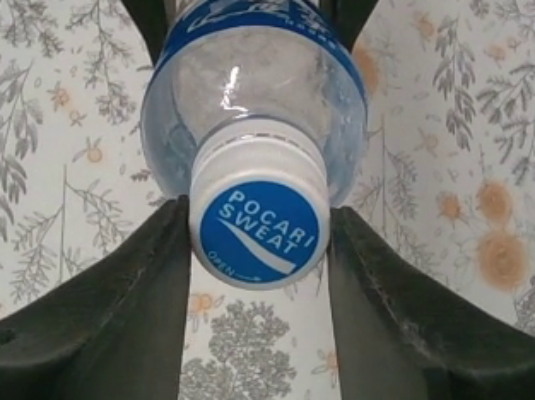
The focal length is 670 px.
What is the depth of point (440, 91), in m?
0.502
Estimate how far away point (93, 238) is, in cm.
40.2
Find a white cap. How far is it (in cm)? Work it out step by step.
Location: (260, 217)
Opposite edges: (259, 118), (259, 289)
Span in the image = 289 − 118 = 171 px
Real span ≈ 3.7 cm
Depth = focal length × real span / span in the image = 670 × 3.7 / 171 = 14.5 cm
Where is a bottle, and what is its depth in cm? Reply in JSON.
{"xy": [253, 106], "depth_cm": 15.9}
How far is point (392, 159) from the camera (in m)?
0.475
